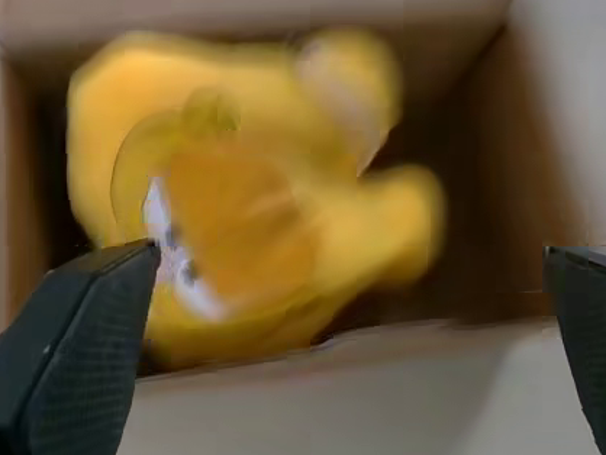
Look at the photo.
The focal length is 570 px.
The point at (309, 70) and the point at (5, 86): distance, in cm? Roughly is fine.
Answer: About 10 centimeters.
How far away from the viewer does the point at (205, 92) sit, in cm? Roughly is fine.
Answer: About 17 centimeters.
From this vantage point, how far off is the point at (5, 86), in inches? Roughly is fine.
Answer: About 7 inches.
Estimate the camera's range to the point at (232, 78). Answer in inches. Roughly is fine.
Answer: About 7 inches.
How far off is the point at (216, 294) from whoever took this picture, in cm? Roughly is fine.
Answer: About 16 centimeters.
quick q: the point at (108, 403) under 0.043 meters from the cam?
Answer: No.
